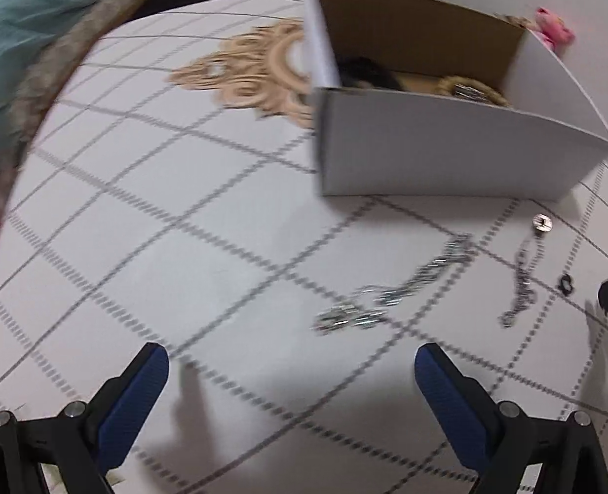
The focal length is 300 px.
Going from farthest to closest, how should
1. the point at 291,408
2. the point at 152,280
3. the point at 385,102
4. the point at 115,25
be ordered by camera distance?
the point at 115,25 > the point at 152,280 > the point at 291,408 > the point at 385,102

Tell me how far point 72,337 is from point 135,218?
0.08m

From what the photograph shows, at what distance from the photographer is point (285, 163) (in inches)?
6.48

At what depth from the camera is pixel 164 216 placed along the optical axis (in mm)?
152

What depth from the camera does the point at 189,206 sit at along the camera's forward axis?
0.505 ft

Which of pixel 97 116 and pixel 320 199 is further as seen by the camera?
pixel 97 116

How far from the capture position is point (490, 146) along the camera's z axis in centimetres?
11.4

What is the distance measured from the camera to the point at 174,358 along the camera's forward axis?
0.407 ft

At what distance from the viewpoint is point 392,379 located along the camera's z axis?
121 mm

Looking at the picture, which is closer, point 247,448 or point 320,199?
point 247,448

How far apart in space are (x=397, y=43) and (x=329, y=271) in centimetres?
17.0

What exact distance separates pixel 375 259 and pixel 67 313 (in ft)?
0.56

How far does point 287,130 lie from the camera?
17.4cm

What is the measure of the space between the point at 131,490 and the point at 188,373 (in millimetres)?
77

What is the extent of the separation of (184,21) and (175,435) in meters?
0.37

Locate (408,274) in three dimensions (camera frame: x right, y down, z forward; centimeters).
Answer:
(5.1, 1.3, 14.0)

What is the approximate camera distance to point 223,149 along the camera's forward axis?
169 mm

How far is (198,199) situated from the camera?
15.6 cm

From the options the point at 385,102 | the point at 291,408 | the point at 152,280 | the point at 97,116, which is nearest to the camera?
the point at 385,102

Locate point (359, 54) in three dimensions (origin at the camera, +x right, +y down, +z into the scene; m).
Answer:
(0.041, -0.139, 0.184)

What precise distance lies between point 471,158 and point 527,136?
0.104ft

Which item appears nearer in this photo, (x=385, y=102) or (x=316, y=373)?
(x=385, y=102)

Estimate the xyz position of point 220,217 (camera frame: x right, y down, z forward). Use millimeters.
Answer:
(-43, -15, 151)
